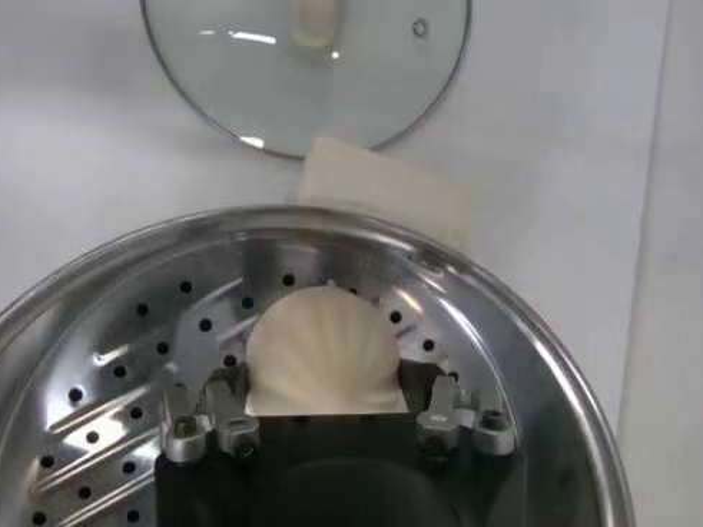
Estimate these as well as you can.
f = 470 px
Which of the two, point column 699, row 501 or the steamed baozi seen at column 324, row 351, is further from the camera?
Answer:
Point column 699, row 501.
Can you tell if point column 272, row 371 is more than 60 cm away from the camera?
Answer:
No.
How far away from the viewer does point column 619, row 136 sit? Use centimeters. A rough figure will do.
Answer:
Around 46 cm.
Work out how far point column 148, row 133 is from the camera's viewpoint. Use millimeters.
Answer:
Around 384 mm.
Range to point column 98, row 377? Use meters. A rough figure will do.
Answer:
Around 0.23 m.
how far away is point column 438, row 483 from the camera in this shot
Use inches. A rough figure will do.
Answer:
Around 5 in.
